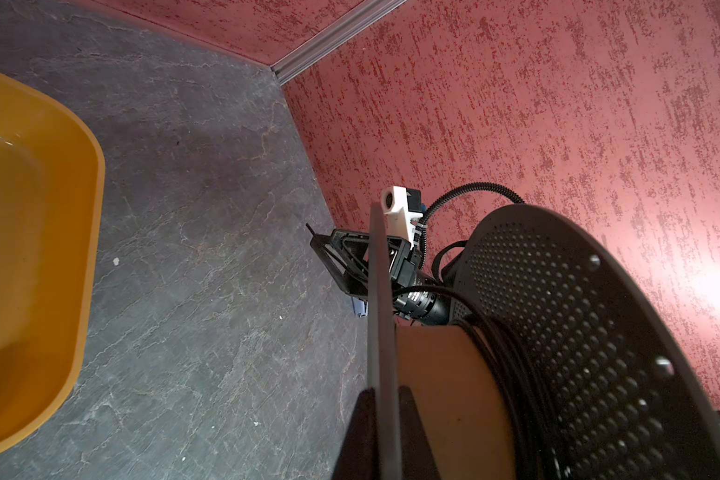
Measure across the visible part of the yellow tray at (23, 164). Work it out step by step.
Physical size: about 23.7 cm
Edges: (22, 84), (22, 438)
Size in the image = 438 - 84 = 354 px
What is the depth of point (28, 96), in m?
0.247
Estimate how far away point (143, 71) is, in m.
0.415
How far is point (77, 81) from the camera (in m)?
0.341
